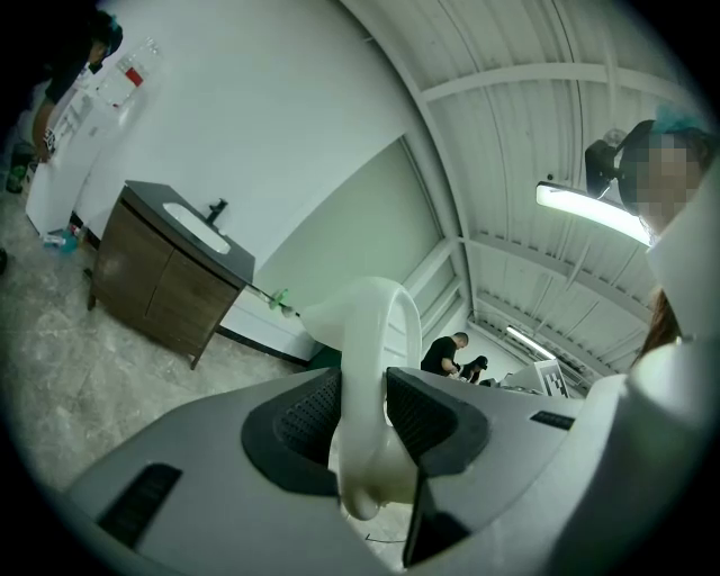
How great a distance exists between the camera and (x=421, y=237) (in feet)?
7.241

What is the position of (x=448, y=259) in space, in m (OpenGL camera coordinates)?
(1.520, 0.484, -2.774)

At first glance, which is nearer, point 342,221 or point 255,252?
point 255,252

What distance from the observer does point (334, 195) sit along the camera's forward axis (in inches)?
53.84

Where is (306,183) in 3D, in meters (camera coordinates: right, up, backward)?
(-0.397, 0.744, -1.085)

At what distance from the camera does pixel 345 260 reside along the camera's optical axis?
5.665ft

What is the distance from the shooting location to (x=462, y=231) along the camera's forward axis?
7.151 feet

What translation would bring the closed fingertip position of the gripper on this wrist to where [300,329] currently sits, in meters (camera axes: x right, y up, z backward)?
(-0.606, -0.364, -1.484)

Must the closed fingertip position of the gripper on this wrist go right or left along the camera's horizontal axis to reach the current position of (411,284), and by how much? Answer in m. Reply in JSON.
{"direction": "right", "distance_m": 0.690}

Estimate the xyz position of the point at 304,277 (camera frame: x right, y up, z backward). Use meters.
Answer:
(-0.545, 0.091, -1.565)

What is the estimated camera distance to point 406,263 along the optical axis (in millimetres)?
2270

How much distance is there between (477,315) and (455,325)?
37.81 inches

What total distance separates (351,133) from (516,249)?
2.331 m

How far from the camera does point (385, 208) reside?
170.5cm

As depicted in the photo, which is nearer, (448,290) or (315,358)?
(315,358)

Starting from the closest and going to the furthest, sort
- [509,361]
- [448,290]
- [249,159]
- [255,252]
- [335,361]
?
[249,159] → [255,252] → [335,361] → [448,290] → [509,361]

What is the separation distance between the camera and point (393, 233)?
1914 mm

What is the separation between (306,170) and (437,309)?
293.5 centimetres

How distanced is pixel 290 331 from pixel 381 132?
6.550 feet

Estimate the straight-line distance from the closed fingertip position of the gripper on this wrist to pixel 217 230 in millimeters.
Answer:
1262

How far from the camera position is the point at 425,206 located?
2.003 meters

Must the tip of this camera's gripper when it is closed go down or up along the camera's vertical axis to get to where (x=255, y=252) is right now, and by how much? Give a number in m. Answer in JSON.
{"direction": "up", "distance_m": 0.302}

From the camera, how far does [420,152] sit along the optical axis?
146.0cm

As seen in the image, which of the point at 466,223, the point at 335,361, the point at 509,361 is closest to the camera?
the point at 335,361

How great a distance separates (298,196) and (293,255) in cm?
51.8

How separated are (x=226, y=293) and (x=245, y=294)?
0.600 metres

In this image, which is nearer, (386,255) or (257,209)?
(257,209)
